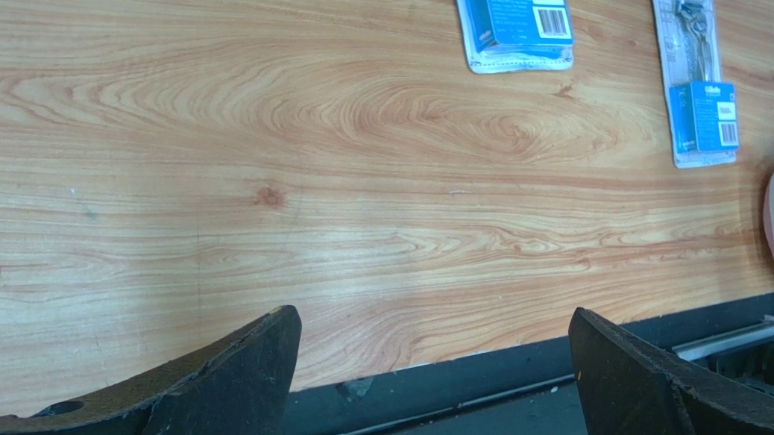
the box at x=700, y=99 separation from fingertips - 45 cm
